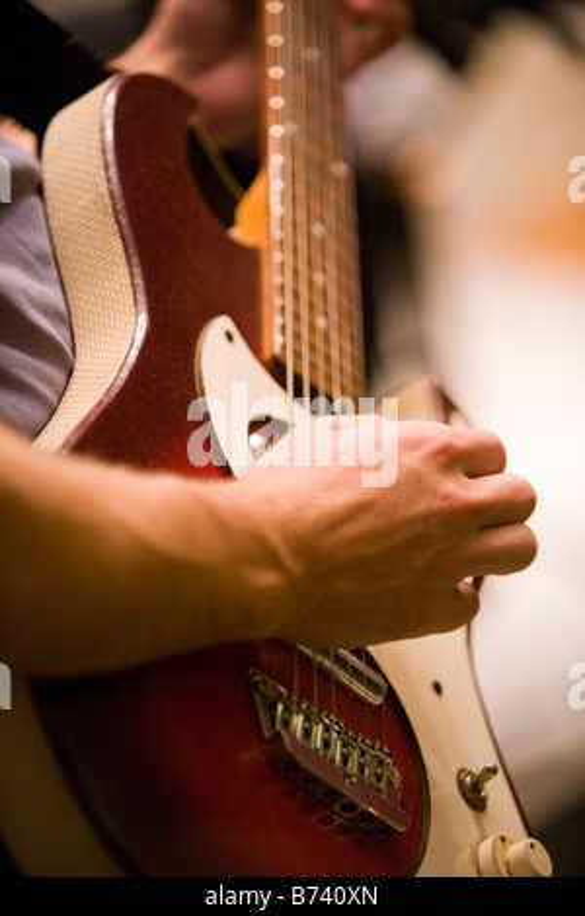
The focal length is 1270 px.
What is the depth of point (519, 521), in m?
0.540
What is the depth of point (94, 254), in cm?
59.1
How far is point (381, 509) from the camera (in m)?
0.496
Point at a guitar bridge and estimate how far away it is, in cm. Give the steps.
Position in the image: (332, 759)
Edge pixels: (250, 681), (406, 829)
Size in the image = sqrt((406 - 250)^2 + (829 - 681)^2) = 215 px
Actual size: about 8.2 cm
Distance = focal length * actual size / size in the image = 1270 * 8.2 / 215 = 48.4 cm
